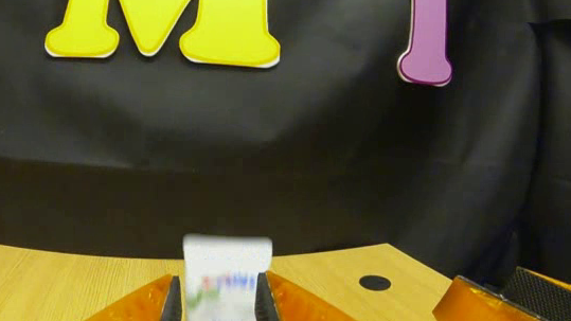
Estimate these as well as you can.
From this vantage point, how far off is the point at 87,1?
A) 63.0 centimetres B) 37.3 centimetres

B

Estimate the camera's range to the point at 397,77.
A) 56.3 centimetres B) 25.4 centimetres C) 17.0 centimetres D) 37.8 centimetres

A

Which one is more distant from the lens: the point at 29,119 or the point at 159,227?
A) the point at 159,227 B) the point at 29,119

A

how far away is the point at 97,139 from the camera in this shot
A) 8.4 centimetres B) 24.4 centimetres C) 41.4 centimetres D) 14.3 centimetres

C

Tell me which of the point at 43,22 and the point at 404,73 is more distant from the lens.
A) the point at 404,73 B) the point at 43,22

A

Length of the straight line joining the point at 87,1 and the point at 97,139?
A) 23.3 centimetres B) 43.8 centimetres

A

